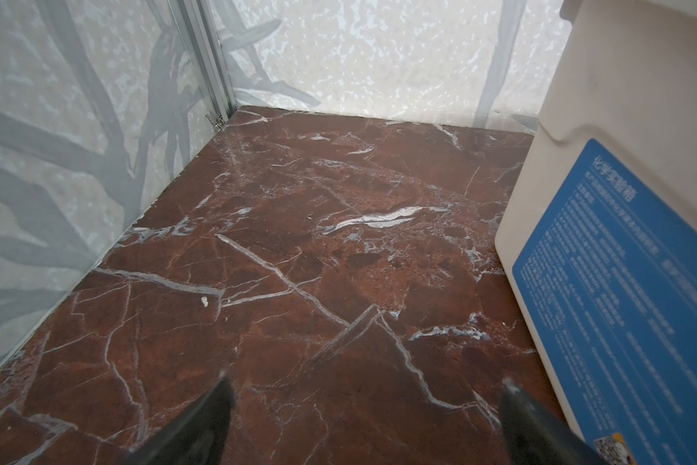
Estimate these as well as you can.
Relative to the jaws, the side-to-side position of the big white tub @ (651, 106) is 10.9 cm to the right.
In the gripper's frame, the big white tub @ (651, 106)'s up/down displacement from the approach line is 8.5 cm up.
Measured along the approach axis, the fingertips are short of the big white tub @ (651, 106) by 5.0 cm.
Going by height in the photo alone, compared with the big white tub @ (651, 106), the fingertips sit lower.
